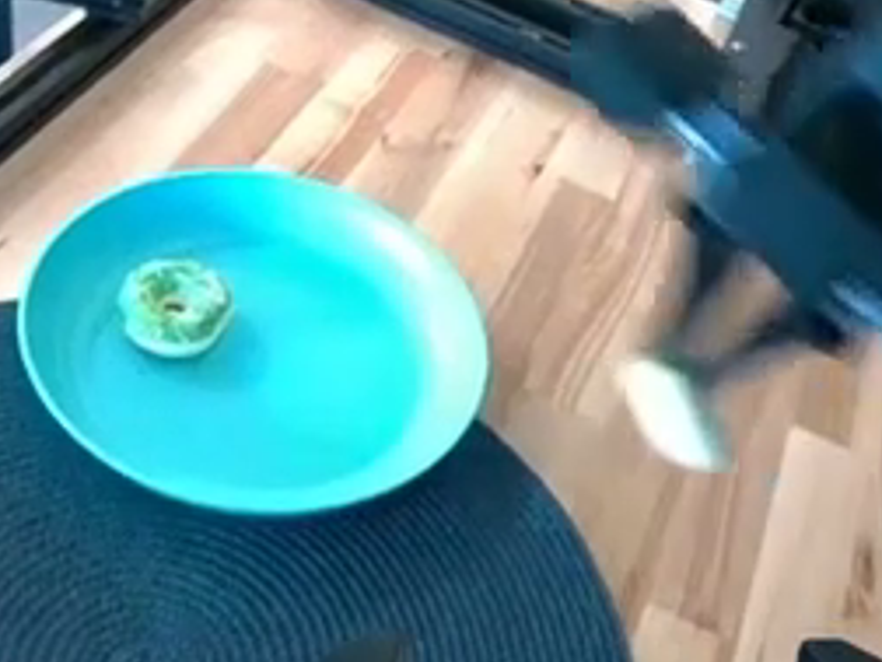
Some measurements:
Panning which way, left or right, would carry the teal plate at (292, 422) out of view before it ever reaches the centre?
Right

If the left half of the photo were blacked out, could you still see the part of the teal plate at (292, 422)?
No

